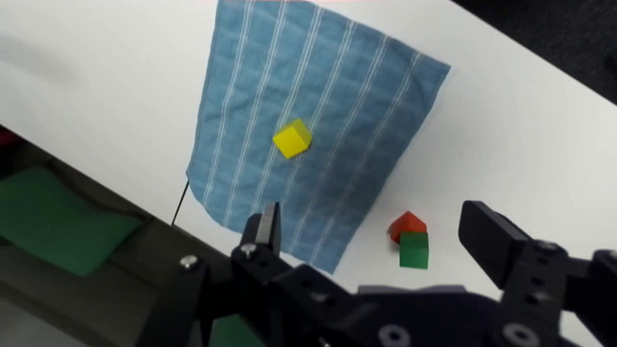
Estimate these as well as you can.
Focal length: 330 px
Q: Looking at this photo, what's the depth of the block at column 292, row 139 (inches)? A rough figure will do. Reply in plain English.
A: Relative to the camera, the block at column 292, row 139 sits at a depth of 24 inches.
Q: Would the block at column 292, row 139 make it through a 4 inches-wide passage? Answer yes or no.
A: yes
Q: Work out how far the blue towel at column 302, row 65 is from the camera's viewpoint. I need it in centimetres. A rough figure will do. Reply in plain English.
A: The blue towel at column 302, row 65 has a depth from the camera of 57 centimetres.
